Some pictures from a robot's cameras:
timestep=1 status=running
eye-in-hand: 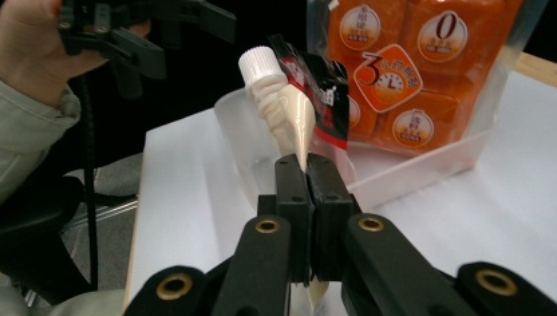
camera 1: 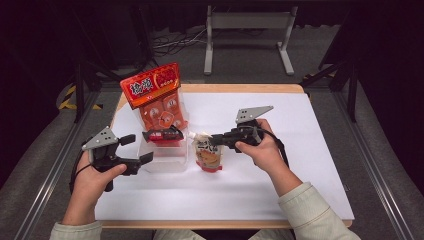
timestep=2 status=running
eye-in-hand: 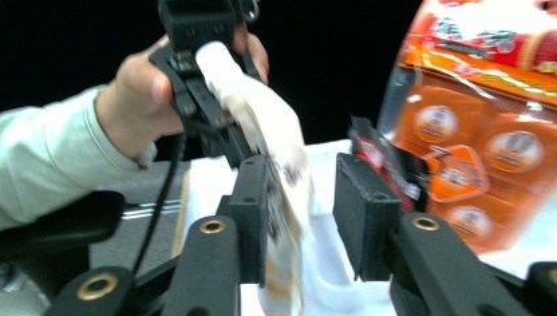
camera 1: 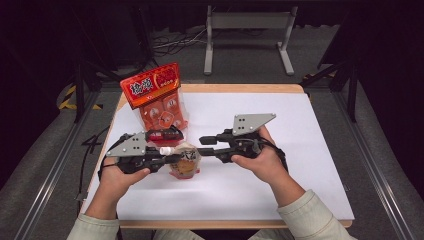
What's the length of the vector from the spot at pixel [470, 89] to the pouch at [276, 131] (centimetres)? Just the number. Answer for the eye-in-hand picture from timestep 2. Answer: 21.7
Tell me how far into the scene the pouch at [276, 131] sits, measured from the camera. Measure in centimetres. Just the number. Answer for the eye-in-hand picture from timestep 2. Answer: 14.8
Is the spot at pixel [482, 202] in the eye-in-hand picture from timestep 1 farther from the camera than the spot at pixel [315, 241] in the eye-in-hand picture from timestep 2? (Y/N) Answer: N
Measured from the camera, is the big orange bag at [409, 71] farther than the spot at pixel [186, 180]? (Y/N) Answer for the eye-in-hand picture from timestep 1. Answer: N
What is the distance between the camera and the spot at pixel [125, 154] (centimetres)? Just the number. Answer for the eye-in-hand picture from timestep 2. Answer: 29.7
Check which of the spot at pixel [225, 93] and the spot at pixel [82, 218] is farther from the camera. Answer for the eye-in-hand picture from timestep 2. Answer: spot at pixel [82, 218]
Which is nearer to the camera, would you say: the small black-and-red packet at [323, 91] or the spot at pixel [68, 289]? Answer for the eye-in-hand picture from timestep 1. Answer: small black-and-red packet at [323, 91]
